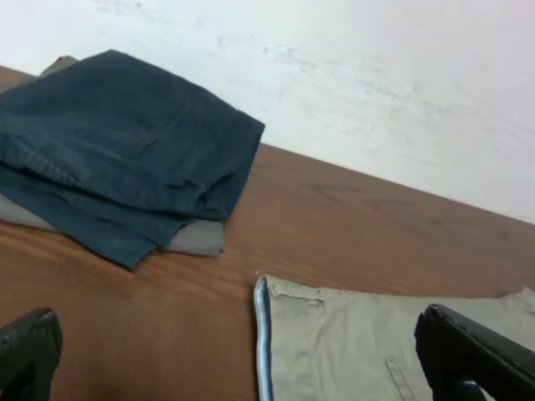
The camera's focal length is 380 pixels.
Q1. Which half of the photo should I crop off to remove the dark black garment located at 110,145, right or left?
A1. Left.

Q2. What sign is the dark black garment located at 110,145's horizontal offset from centre if leftward counts as positive, positive or negative?
A2. Positive.

